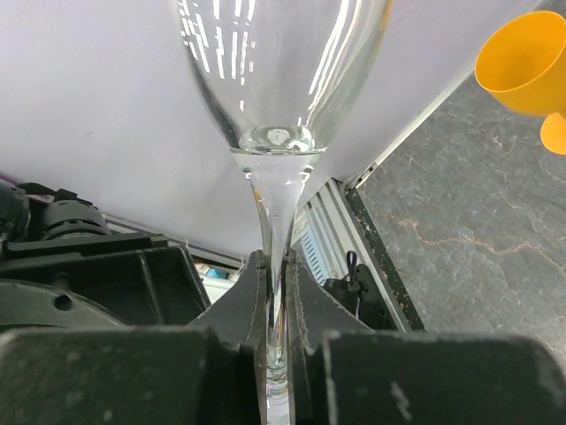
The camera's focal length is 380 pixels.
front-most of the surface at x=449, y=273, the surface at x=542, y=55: The surface at x=542, y=55
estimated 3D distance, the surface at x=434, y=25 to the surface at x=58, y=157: 64.2 cm
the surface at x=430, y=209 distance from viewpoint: 58.4 cm
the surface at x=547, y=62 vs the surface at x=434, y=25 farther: The surface at x=434, y=25
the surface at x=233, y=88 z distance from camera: 10.8 cm
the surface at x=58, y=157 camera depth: 62.1 cm
